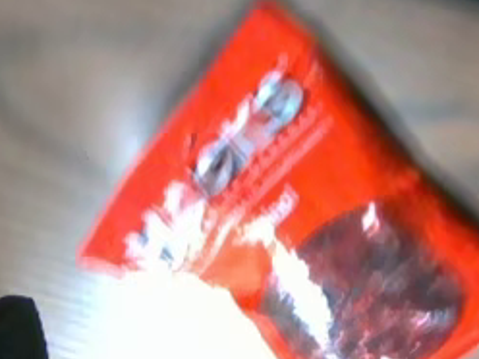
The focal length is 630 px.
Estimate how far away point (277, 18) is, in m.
0.241
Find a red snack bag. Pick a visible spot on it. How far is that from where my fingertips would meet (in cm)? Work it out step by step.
Where the fingertips would meet: at (320, 333), depth ≈ 9.5 cm
Red snack bag: at (277, 199), depth ≈ 23.0 cm
Forward = object depth − fingertip depth = 23.0 − 9.5 = 13.5 cm
Right of the fingertips ≈ -1.7 cm
Down from the fingertips ≈ -0.1 cm
Total distance = √(forward² + right² + down²) = √(13.5² + (-1.7)² + (-0.1)²) = 13.6 cm
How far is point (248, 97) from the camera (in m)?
0.232
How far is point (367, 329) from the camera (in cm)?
24.4
